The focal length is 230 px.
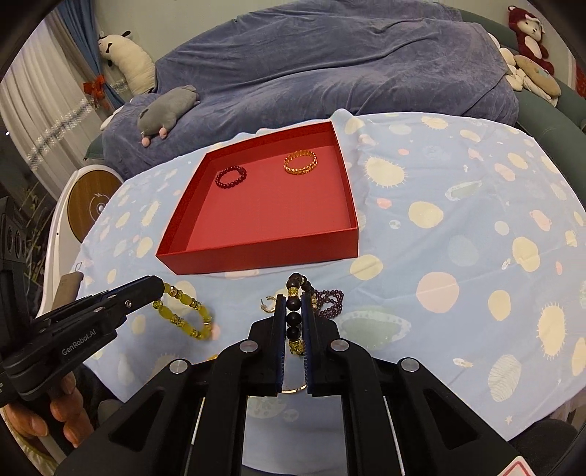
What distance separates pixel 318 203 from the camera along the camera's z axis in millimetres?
296

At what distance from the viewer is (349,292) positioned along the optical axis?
0.711ft

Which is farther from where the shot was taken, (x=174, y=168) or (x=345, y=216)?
(x=174, y=168)

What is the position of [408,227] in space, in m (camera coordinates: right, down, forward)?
(0.133, -0.022, 0.241)

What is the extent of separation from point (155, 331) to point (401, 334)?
29.1cm

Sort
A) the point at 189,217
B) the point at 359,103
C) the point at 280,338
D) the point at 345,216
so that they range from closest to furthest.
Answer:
the point at 280,338
the point at 345,216
the point at 189,217
the point at 359,103

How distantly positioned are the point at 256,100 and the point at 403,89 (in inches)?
23.98

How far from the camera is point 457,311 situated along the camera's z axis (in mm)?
172

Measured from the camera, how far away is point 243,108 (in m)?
0.82

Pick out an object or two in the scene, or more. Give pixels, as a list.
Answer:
- yellow glass-bead bracelet [184, 311]

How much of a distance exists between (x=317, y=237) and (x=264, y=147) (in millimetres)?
253

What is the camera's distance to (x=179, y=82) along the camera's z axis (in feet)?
3.67

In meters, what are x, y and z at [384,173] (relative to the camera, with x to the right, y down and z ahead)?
(0.129, -0.105, 0.296)

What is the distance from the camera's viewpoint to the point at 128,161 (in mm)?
985

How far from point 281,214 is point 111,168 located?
51.89 inches

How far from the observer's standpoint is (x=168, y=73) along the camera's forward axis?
3.550 ft

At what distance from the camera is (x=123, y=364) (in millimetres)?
223

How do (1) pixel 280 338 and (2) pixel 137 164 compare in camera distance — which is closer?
(1) pixel 280 338
